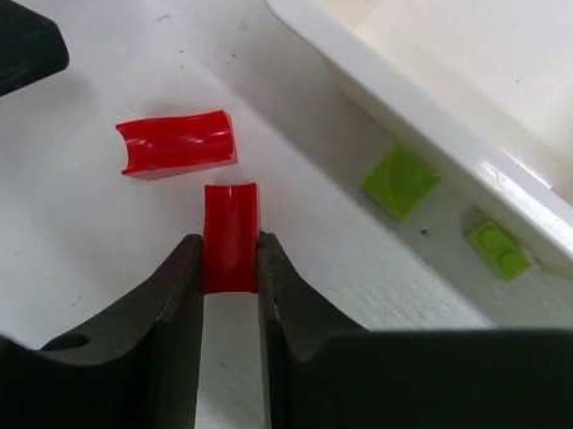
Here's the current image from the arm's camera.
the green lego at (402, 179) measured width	1.6 centimeters
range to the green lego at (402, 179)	13.9 centimeters
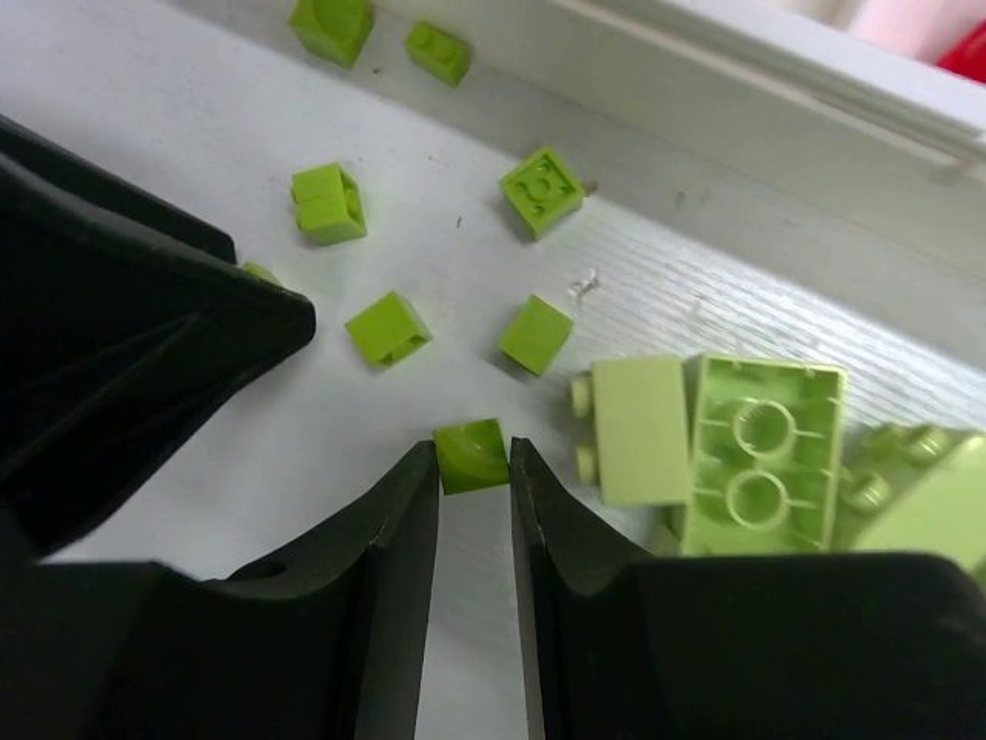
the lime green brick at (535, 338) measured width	1.3 centimeters
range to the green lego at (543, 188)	15.6 centimeters
